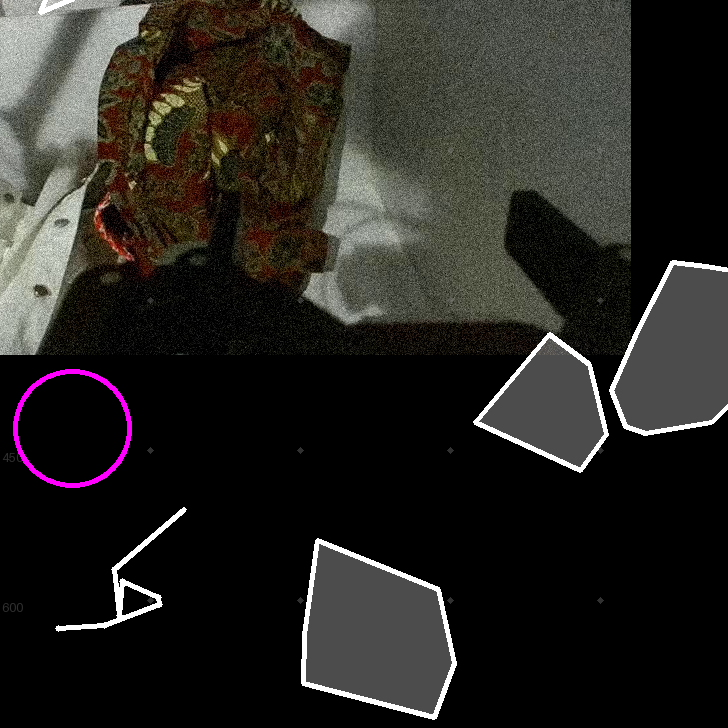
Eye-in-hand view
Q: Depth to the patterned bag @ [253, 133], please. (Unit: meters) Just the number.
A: 0.642
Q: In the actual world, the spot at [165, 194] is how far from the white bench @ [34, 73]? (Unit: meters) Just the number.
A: 0.373
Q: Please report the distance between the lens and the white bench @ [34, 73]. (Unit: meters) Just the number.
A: 0.766
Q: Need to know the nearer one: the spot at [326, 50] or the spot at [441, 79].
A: spot at [441, 79]
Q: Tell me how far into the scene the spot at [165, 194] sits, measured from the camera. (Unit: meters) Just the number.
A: 0.599
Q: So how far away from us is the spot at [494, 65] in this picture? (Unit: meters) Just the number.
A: 0.497
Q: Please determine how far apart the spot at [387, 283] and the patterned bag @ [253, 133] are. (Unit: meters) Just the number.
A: 0.326
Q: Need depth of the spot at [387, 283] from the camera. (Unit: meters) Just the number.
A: 0.780
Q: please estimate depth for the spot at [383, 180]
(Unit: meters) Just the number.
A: 0.901
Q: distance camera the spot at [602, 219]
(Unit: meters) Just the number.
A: 0.387
